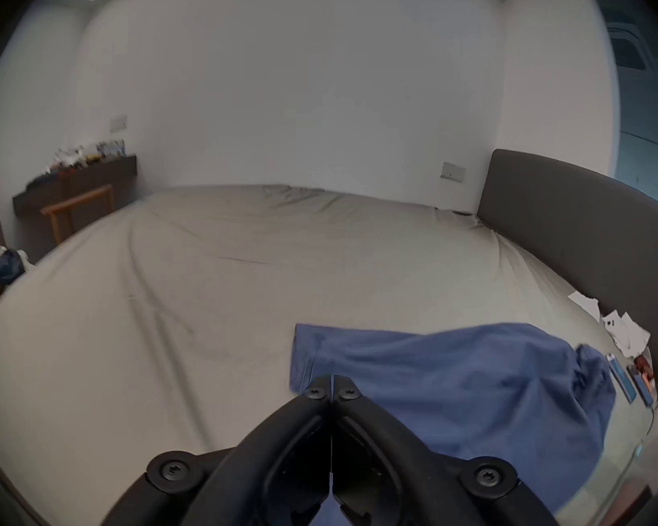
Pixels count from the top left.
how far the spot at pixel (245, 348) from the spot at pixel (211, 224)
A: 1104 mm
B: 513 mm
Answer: B
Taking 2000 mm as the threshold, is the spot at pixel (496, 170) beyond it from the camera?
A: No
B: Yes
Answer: A
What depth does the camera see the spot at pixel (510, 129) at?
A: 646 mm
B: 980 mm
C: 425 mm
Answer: B
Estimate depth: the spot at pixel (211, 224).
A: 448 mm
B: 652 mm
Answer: B
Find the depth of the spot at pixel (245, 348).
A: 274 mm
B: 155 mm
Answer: A
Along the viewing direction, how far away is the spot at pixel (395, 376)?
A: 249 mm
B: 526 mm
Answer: A
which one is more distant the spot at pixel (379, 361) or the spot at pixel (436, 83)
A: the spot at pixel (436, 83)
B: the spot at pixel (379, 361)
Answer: A
